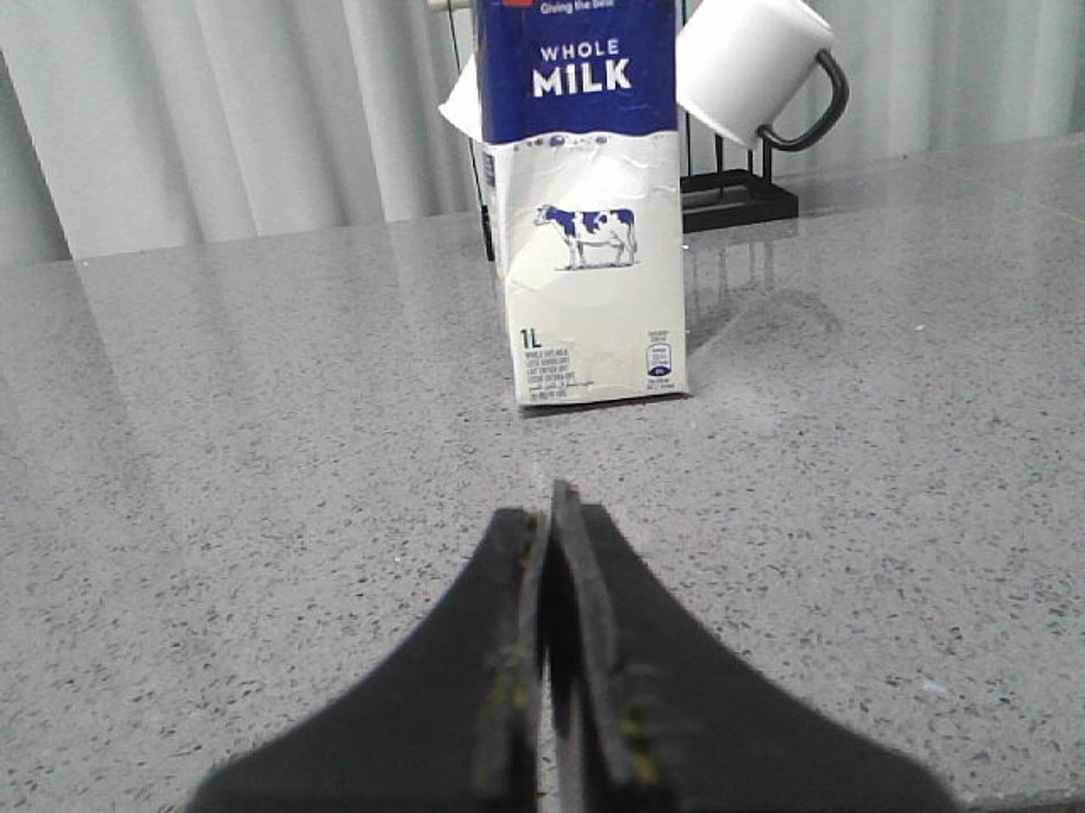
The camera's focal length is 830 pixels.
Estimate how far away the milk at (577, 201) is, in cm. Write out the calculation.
Physical size ≈ 7.2 cm
Opposite edges: (494, 204), (681, 198)
Apparent size = √((681 - 494)² + (204 - 198)²) = 187 px
Distance = focal length · physical size / apparent size = 830 · 7.2 / 187 = 32.0 cm
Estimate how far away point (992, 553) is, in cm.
24.0
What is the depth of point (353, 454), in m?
0.34
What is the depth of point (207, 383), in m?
0.44
